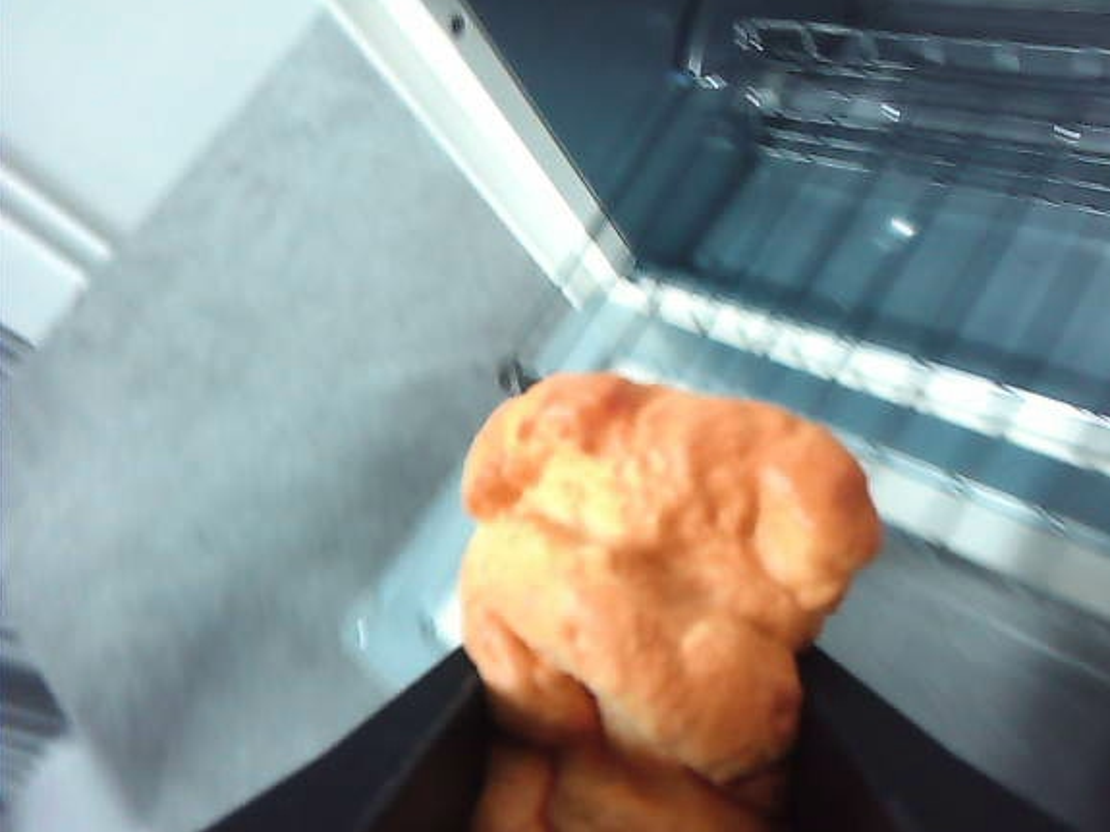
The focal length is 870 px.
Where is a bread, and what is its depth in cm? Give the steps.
Position in the image: (668, 541)
Edge pixels: (466, 640), (811, 640)
Apparent span = 811 − 466 = 345 px
Physical span ≈ 3.8 cm
Depth = focal length × physical span / apparent span = 870 × 3.8 / 345 = 9.6 cm
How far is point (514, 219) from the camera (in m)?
0.33
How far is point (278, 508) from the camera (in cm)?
45.1
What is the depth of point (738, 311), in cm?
30.6
